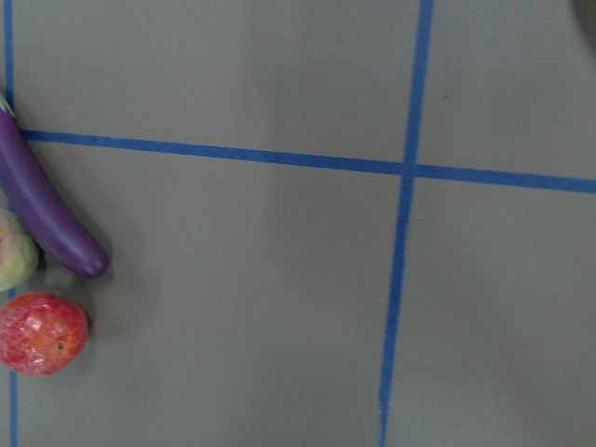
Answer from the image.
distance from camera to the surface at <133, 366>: 0.427 m.
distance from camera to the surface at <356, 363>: 0.367 m.
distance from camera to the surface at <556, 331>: 0.323 m.
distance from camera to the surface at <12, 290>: 0.460 m.
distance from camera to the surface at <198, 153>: 0.383 m.
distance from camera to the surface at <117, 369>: 0.433 m.
